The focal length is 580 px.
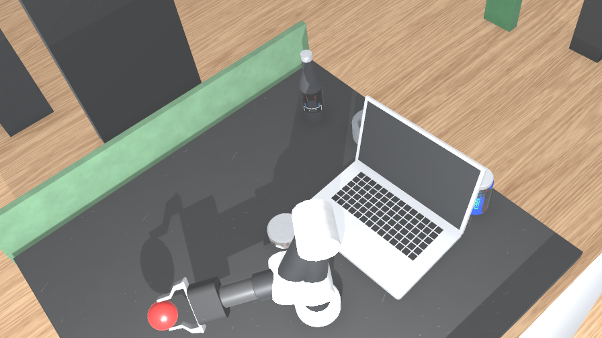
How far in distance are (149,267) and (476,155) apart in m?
1.573

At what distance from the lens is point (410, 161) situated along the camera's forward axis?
138.4 centimetres

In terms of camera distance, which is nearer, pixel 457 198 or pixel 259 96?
pixel 457 198

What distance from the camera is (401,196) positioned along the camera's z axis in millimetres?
1450

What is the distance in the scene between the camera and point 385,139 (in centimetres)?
141.4

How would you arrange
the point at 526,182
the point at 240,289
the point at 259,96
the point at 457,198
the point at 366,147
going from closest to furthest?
the point at 240,289
the point at 457,198
the point at 366,147
the point at 259,96
the point at 526,182

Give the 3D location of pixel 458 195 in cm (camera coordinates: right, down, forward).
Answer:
(35.5, 6.0, 131.6)

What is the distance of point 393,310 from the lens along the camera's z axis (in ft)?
4.207

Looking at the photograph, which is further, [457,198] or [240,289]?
[457,198]

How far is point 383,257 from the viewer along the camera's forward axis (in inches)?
53.24

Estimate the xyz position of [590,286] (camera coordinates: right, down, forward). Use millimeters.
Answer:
(553, 224, 1114)

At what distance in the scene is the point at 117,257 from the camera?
1.449 m

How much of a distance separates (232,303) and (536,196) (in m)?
1.572

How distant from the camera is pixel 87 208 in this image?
158.8 cm

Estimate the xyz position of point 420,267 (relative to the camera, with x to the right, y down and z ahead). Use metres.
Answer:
(0.271, 0.224, 1.326)

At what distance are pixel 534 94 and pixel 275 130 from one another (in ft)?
5.052

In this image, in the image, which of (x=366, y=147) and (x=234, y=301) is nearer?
(x=234, y=301)

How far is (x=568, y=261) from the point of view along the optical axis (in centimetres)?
130.7

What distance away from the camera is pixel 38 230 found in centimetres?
152.0

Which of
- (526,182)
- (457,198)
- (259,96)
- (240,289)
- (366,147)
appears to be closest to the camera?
(240,289)

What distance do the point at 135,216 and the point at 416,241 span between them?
2.366ft

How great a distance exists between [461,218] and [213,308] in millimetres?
592

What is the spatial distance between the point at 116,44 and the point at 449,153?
1729mm
